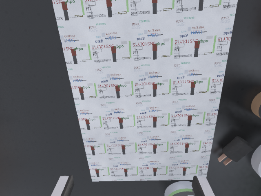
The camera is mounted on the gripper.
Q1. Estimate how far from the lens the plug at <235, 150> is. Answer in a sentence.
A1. It's roughly 23.5 cm from the lens.

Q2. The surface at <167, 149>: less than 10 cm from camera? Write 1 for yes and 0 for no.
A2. 0

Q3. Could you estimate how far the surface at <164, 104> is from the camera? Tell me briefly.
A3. Roughly 22.8 cm.

